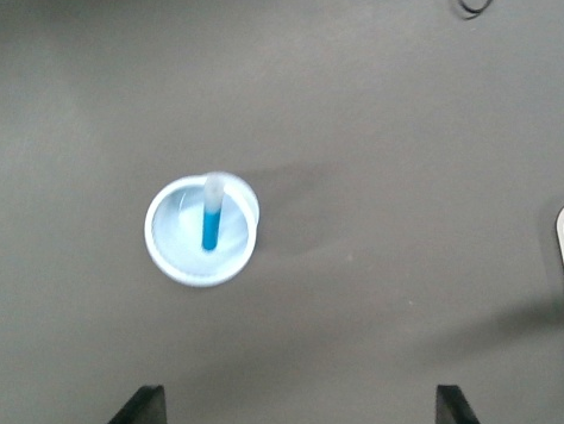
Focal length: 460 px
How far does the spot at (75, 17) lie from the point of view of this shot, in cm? around 45.7 centimeters
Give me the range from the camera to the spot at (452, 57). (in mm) around 455 millimeters
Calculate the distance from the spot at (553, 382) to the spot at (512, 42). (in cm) around 39.2 centimeters
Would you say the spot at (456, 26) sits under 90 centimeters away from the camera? yep
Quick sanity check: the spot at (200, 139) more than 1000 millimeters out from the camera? nope
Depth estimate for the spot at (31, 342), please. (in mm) around 513 millimeters
